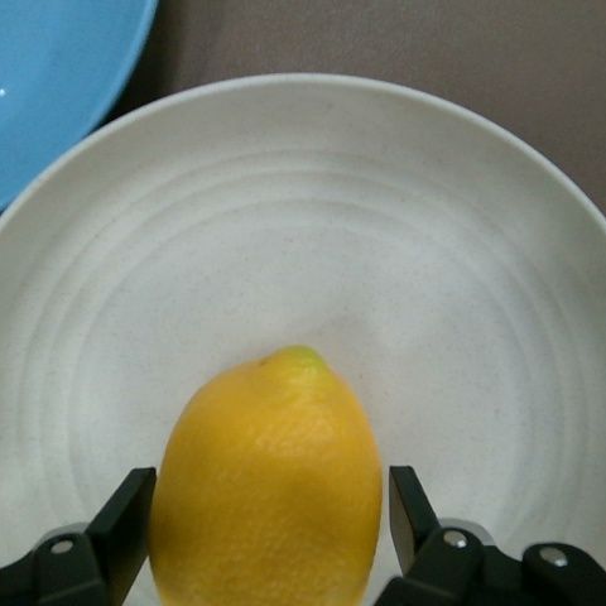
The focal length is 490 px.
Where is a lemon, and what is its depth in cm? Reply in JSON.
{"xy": [267, 480], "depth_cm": 12.4}
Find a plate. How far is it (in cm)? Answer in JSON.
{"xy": [403, 253], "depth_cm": 16.1}
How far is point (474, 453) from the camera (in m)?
0.166
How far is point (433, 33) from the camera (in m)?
0.159
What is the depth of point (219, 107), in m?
0.137
